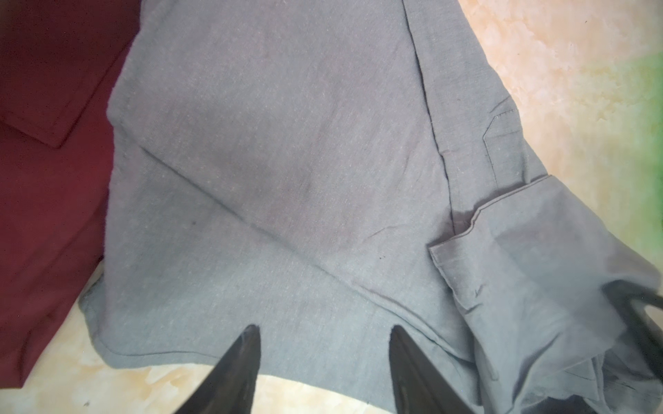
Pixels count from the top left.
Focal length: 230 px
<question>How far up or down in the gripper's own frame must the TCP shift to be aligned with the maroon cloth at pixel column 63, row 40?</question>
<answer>up: 10.6 centimeters</answer>
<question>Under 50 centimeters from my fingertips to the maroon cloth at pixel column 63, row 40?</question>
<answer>yes</answer>
